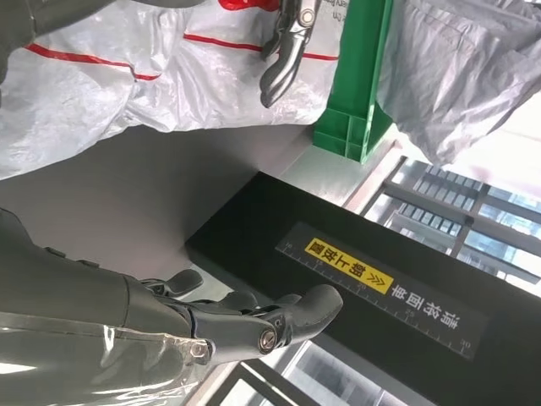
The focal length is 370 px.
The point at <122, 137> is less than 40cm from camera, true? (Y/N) Y.
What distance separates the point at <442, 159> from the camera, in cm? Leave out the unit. 40.8
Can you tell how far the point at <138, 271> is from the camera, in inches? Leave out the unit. 12.9
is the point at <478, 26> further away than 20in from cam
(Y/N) N.
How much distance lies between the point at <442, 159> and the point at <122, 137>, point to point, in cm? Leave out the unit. 32.9
